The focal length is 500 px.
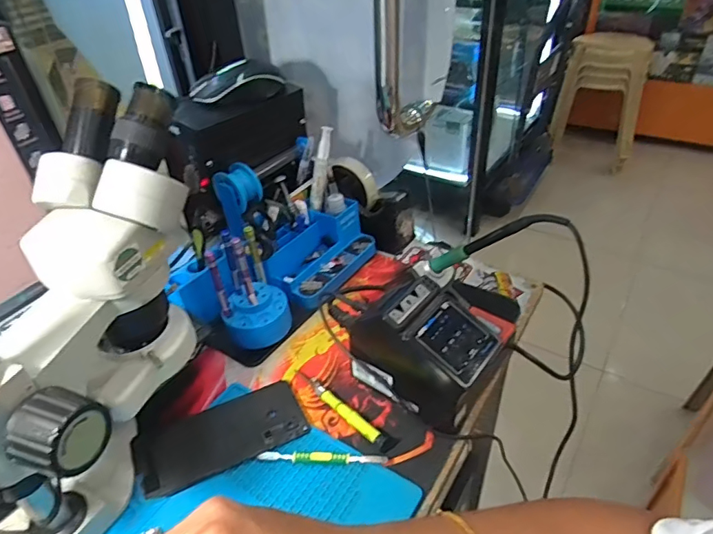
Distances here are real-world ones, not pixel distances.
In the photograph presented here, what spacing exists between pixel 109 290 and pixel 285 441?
21.7 centimetres

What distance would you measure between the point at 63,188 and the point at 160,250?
0.277ft

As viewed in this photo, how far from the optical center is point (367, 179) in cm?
70.2

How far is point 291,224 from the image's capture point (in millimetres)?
659

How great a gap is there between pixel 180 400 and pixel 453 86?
1.493m

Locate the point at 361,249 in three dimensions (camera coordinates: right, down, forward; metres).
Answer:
(0.007, -0.024, 0.686)

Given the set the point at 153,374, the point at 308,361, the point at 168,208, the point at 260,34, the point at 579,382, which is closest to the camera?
the point at 168,208

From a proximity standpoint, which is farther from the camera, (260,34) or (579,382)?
(579,382)

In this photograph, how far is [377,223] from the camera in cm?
77.2

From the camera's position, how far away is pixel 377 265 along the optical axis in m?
0.685

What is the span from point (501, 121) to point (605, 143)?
1.749 ft

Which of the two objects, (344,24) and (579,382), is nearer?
(344,24)

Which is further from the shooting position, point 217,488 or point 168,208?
point 217,488

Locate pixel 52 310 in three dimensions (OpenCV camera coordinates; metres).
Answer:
(-0.232, 0.033, 0.384)

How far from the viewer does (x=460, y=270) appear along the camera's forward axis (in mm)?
667

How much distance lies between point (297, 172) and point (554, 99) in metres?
1.704

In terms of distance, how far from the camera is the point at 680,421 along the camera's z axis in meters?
1.363

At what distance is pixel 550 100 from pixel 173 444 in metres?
1.989

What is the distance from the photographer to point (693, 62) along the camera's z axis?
2.013 metres

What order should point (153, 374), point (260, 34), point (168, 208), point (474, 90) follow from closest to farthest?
point (168, 208)
point (153, 374)
point (260, 34)
point (474, 90)

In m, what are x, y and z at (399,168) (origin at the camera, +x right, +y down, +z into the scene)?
(0.065, -0.150, 0.766)

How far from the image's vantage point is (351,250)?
68.2cm

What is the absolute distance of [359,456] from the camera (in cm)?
46.6
